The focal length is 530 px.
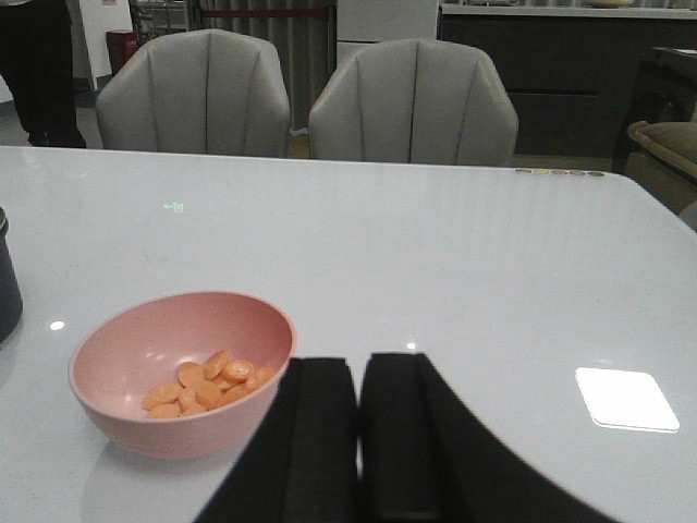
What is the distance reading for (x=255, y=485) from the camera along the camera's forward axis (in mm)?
74

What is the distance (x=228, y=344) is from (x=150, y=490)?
110 millimetres

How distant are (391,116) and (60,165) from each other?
71.9cm

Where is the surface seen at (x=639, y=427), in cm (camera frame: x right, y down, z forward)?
(19.5, 11.8, 35.8)

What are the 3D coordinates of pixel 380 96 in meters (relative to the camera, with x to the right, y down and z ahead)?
(0.082, -0.357, 1.261)

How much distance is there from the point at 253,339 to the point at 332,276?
16.7 centimetres

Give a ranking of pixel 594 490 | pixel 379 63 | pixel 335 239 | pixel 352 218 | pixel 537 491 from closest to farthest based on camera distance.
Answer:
1. pixel 537 491
2. pixel 594 490
3. pixel 335 239
4. pixel 352 218
5. pixel 379 63

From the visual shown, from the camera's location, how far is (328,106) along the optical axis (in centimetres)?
120.9

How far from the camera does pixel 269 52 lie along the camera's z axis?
131.3 centimetres

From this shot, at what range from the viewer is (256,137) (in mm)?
1292

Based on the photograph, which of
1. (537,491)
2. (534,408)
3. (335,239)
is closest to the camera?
(537,491)

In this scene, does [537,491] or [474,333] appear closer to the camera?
[537,491]

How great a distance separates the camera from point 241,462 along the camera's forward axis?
0.080 meters

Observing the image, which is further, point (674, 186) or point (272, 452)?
point (674, 186)

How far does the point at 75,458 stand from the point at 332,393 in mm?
296

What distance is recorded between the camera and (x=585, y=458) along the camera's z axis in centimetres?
33.4

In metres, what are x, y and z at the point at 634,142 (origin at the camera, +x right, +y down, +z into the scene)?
(0.788, -0.291, 1.477)

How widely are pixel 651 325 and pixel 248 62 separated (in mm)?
1100

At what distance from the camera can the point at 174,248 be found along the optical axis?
1.940ft

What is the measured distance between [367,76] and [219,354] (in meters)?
0.999

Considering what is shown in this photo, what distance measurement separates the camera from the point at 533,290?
51.9 cm

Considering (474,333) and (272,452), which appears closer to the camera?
(272,452)

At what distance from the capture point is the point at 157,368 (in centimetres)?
37.6
